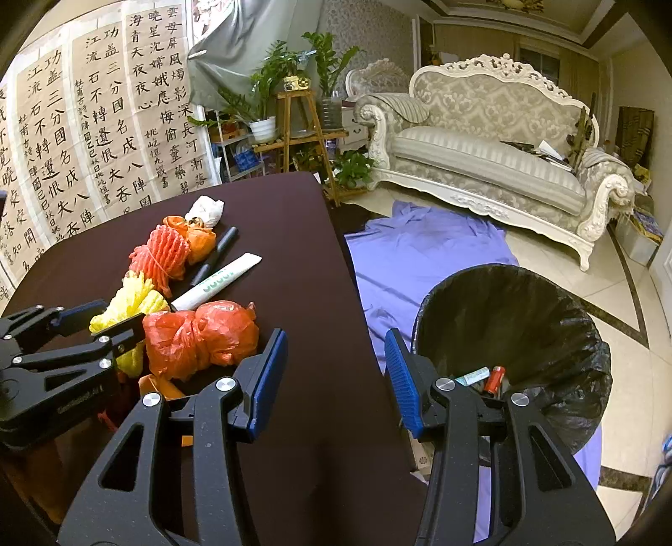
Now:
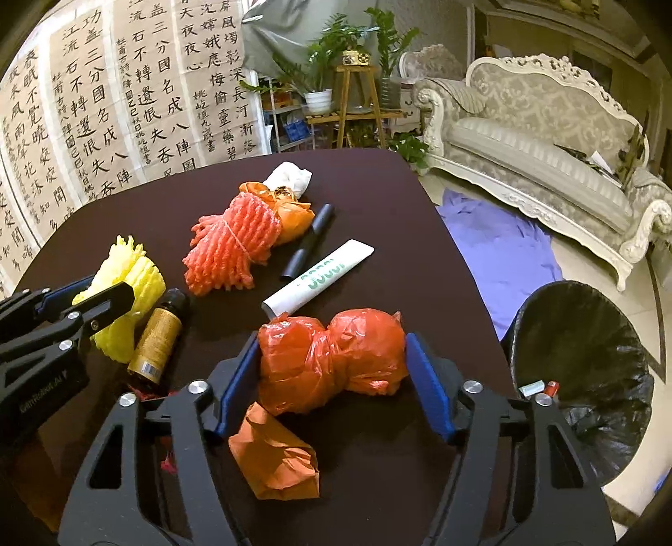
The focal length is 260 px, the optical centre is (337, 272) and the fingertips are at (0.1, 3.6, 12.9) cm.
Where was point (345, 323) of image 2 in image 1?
[202, 311]
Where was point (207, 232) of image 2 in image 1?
[136, 258]
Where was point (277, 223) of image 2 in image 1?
[186, 246]
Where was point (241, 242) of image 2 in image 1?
[159, 262]
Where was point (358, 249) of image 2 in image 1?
[249, 259]
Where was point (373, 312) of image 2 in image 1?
[224, 303]
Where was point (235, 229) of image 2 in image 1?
[154, 253]
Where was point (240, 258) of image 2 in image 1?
[160, 275]
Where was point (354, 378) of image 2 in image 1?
[213, 353]
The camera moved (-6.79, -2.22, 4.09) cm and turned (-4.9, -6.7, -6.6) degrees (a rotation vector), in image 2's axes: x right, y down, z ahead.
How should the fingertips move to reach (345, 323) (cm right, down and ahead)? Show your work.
In image 1: (202, 311)
Lens distortion: too large to triangulate
Depth: about 11.5 cm
Right of the camera = (x - centre x) * depth / focal length = (345 - 337) * 11.5 / 260 = 0.4 cm
Down from the camera = (y - centre y) * depth / focal length = (323 - 272) * 11.5 / 260 = 2.3 cm
From the fingertips = (right, down, depth) - fingertips = (0.4, 2.3, 11.5) - (0.1, 3.6, 12.9) = (0.3, -1.3, -1.4) cm
Between the fingers? maybe
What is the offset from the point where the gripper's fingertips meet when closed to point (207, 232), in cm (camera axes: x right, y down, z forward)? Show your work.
In image 1: (136, 258)
Lens distortion: too large to triangulate
Depth: about 16.6 cm
Right of the camera: about -9.3 cm
Down from the camera: about -2.8 cm
From the fingertips = (right, down, depth) - fingertips = (-9.3, -2.8, 16.6) - (0.1, 3.6, 12.9) = (-9.4, -6.4, 3.7) cm
Between the fingers? no
